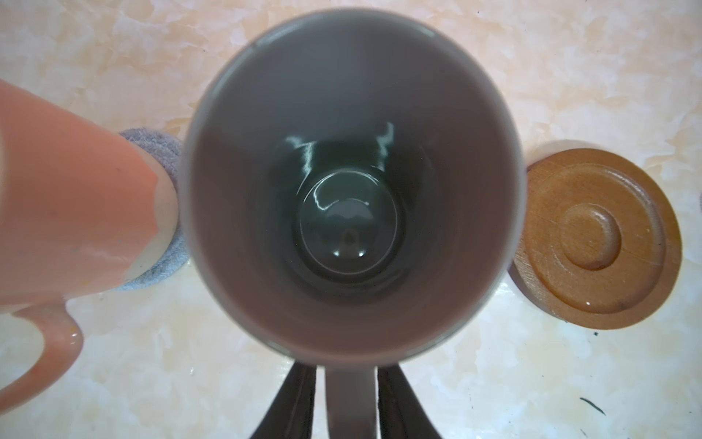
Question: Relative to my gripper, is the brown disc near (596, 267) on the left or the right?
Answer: right

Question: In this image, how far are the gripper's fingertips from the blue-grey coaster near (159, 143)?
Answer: ~183 millimeters

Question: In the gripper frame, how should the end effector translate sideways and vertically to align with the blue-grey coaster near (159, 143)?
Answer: 133 millimeters to the left; 52 millimeters up

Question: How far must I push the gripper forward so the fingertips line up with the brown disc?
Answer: ~66 millimeters

